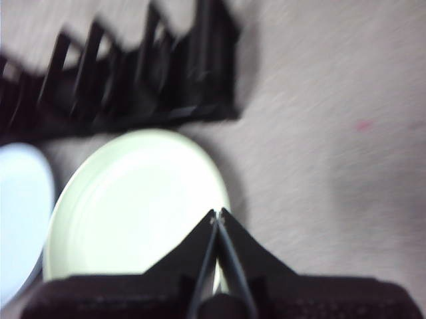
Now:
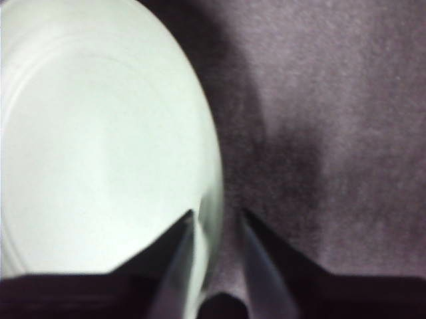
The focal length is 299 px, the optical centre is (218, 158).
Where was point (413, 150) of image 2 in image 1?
[311, 194]
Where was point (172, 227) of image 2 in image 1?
on the gripper
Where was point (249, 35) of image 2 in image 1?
[236, 150]
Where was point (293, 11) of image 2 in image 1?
[255, 140]
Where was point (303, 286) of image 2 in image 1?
on the gripper
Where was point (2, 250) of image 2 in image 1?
hidden
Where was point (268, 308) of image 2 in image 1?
on the gripper
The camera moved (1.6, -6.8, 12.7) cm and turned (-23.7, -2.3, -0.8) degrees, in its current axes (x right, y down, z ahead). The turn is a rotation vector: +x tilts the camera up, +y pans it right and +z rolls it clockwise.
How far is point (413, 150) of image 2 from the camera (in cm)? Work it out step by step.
In image 1: (311, 194)
Lens distortion: small
With the camera's turn undone = (311, 194) rotated by (23.7, 2.3, 0.8) degrees = (329, 69)
Shift in x = 329 - 413 = -84 px
Pixels from centre = 329 - 218 = 111 px
Depth = (focal length * move right - pixels from centre * move ahead) / shift = (299 * 1.6 - 111 * 12.7) / (-84) = (478.4 - 1409.7) / (-84) = -931.3 / (-84) = 11.1 cm
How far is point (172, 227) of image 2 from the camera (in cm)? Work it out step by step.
In image 1: it moves with the camera, so can't triangulate
Depth ≈ 10.9 cm
